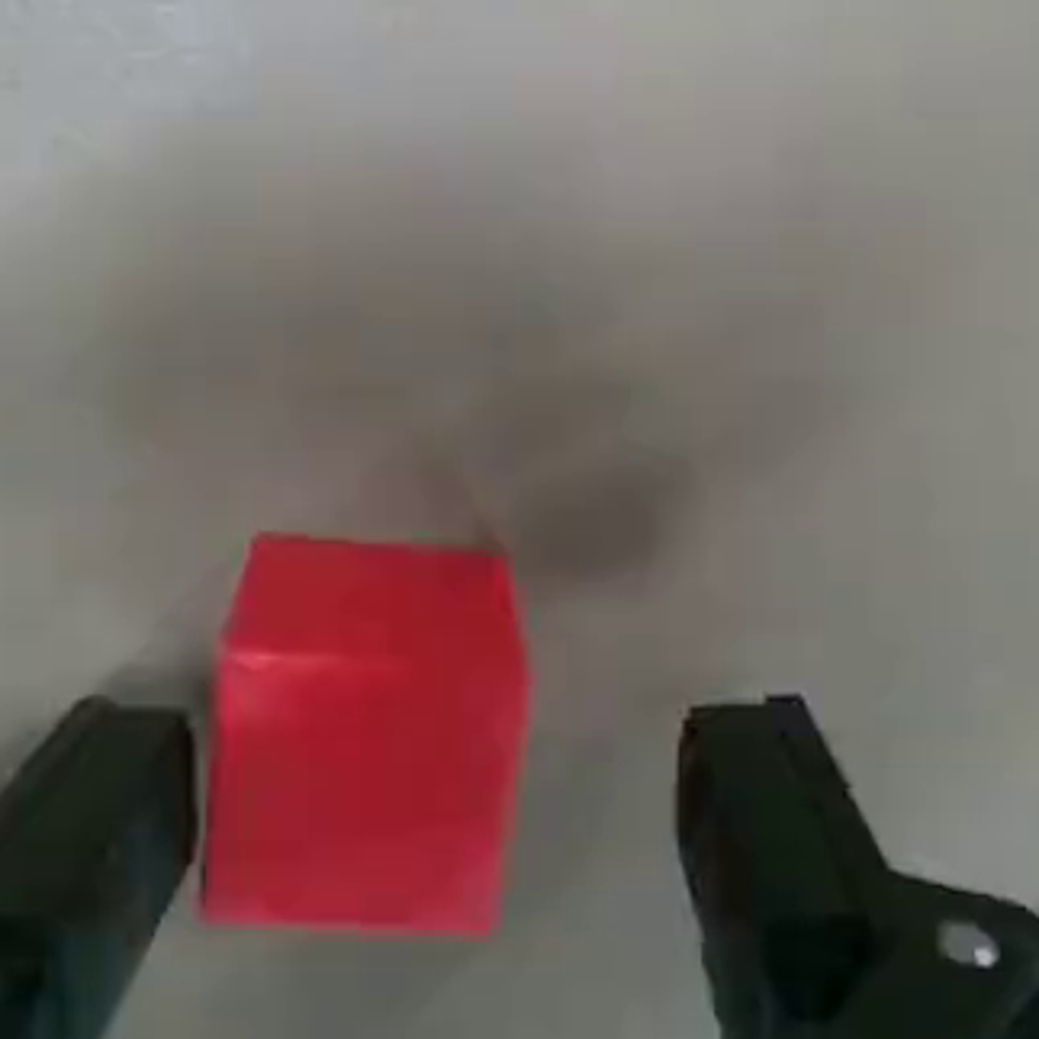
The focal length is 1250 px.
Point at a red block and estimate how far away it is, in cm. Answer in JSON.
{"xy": [374, 670], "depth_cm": 13.5}
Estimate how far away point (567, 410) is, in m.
0.170
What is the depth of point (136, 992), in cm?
18.2
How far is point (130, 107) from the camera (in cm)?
15.6
